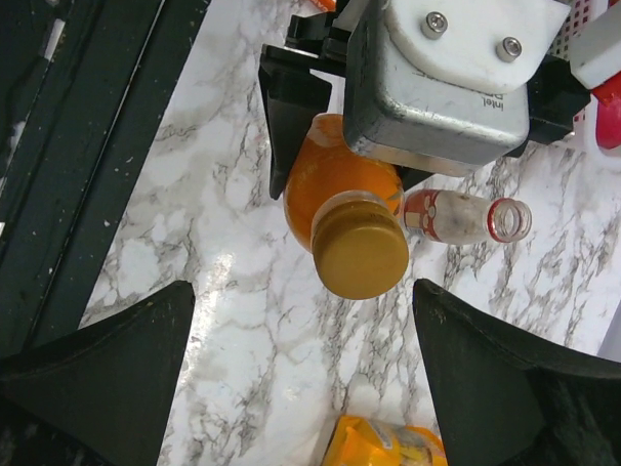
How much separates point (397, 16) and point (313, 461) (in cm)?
51.6

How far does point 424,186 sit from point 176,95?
29.1cm

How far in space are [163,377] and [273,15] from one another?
1.256 ft

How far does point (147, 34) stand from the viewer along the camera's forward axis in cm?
37.3

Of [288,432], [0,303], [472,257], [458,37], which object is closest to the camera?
[458,37]

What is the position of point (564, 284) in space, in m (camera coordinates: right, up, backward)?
(0.370, -0.075, -0.574)

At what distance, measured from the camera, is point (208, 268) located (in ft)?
1.366

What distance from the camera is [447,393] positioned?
0.357 feet

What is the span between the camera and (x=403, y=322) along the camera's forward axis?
498mm

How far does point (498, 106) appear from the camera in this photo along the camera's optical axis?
0.094 metres

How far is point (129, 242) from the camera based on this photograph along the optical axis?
391 mm

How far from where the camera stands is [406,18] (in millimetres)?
88

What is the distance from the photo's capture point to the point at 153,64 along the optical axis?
37.8 centimetres

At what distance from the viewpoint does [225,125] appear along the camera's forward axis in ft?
1.321

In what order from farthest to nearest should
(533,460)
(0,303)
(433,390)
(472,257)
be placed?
1. (472,257)
2. (0,303)
3. (433,390)
4. (533,460)

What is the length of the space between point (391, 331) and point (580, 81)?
433 mm

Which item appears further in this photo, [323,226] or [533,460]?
[323,226]

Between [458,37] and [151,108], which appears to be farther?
[151,108]

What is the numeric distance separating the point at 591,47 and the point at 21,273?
0.437m

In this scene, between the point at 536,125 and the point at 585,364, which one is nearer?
the point at 585,364

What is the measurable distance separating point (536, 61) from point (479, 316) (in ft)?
0.212

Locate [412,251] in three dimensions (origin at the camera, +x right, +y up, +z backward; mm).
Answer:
(124, -23, -488)

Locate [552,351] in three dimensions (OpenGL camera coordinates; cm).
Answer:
(4.8, -2.4, -7.8)
